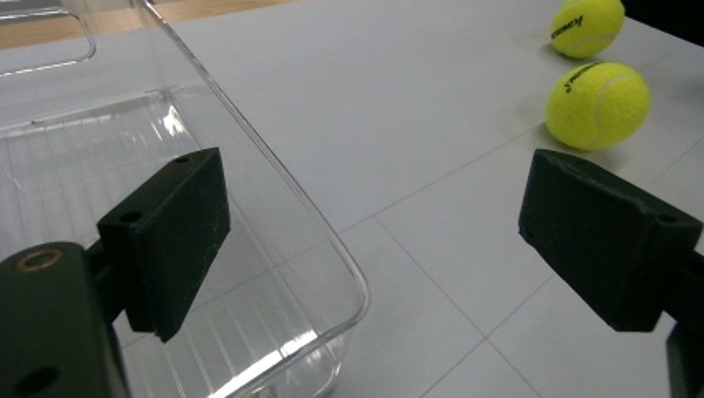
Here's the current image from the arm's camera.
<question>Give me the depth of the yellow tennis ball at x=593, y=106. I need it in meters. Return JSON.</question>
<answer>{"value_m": 0.253}</answer>
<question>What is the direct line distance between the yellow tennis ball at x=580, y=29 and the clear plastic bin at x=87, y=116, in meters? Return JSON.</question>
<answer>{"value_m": 0.454}</answer>
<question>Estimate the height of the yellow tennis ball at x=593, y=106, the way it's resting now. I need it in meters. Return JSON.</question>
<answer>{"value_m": 0.062}</answer>
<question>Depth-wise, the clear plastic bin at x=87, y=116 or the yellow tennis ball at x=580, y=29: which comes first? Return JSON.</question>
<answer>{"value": "clear plastic bin"}</answer>
